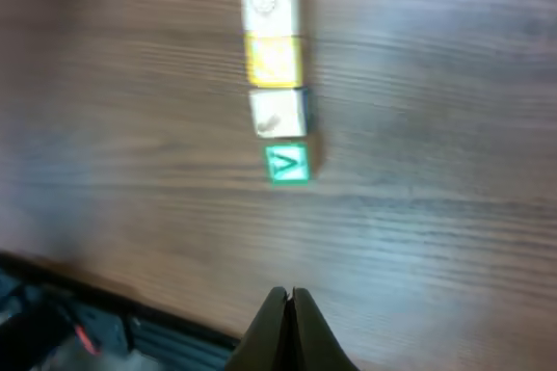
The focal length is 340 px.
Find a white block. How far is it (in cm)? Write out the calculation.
Location: (277, 104)
Edge pixels: (252, 114), (303, 112)
Size in the image = √((303 - 252)² + (114 - 112)²) = 51 px
Real size ≈ 3.4 cm
Distance = focal length · real size / size in the image = 340 · 3.4 / 51 = 22.7 cm
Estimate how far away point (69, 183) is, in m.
0.36
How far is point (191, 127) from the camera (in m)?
0.28
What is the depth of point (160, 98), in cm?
27.7
